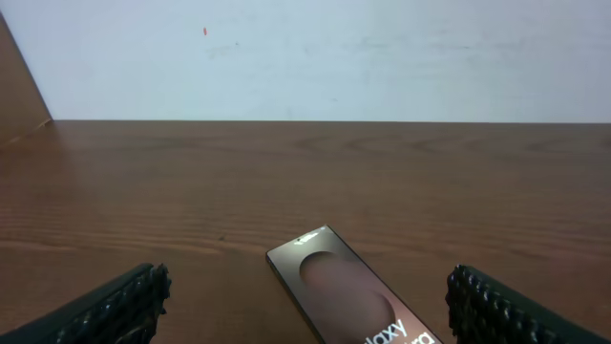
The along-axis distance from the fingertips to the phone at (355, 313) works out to 4 in.
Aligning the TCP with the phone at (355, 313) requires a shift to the right.
